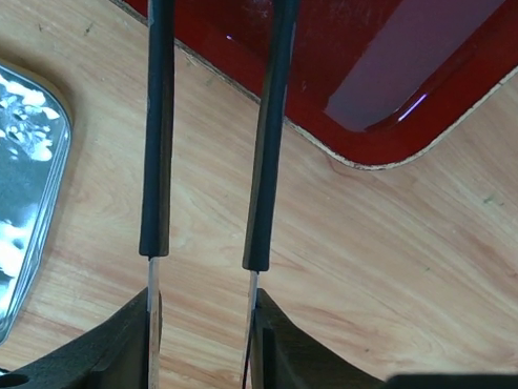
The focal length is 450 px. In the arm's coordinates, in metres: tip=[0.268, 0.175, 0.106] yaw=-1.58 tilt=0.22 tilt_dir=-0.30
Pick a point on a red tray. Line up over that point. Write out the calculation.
Red tray: pixel (407, 53)
Going straight down, the gripper lands at: (198, 168)
Gap right in the image ≈ 0.088 m
Gap up in the image ≈ 0.054 m
Image right, in the arm's axes = (cos(yaw), sin(yaw)) = (cos(-1.58), sin(-1.58)) = (-0.009, -1.000)
Image up, in the arm's axes = (-sin(yaw), cos(yaw)) = (1.000, -0.009)
Move = gap right × image right + gap up × image up = 0.088 × (-0.009, -1.000) + 0.054 × (1.000, -0.009) = (0.053, -0.088) m
New position = tip + move = (0.268, 0.175) + (0.053, -0.088) = (0.321, 0.087) m
Length of the move = √(0.053² + (-0.088)²) = 0.103 m
Lined up before the move (within 0.02 m)? 0.103 ≥ 0.02, so no
